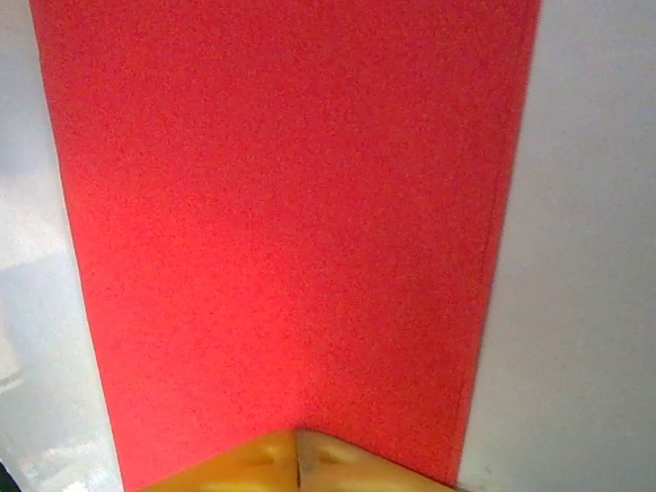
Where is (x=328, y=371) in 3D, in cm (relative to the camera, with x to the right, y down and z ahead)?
(0.0, 2.0, 8.0)

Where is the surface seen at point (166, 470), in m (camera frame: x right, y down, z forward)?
(-0.044, 0.061, 0.136)

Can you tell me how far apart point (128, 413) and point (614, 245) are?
13.4cm

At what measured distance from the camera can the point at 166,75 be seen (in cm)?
8.5

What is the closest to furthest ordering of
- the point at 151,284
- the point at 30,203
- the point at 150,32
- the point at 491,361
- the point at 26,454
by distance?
the point at 491,361 < the point at 150,32 < the point at 151,284 < the point at 30,203 < the point at 26,454

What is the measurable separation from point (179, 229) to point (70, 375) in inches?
4.08

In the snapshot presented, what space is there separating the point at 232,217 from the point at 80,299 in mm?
80

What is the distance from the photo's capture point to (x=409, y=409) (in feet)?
0.234

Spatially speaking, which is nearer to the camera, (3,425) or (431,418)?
(431,418)

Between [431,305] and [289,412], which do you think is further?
[289,412]

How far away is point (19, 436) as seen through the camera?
10.30 inches

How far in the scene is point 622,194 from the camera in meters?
0.048

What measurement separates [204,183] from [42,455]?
0.221 m

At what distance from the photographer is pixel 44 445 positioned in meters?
0.227

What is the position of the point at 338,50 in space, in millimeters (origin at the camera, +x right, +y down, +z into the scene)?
(1, -23, 62)

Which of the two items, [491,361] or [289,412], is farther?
[289,412]

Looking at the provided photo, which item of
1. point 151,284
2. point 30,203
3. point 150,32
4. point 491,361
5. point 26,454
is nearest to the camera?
point 491,361

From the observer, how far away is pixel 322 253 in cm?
7.3

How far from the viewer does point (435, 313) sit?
6.4 cm

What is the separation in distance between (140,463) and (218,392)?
0.065 metres

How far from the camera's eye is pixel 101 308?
0.132 metres

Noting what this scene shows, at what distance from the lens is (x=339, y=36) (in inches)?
2.43

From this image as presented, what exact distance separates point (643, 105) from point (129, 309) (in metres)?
0.109
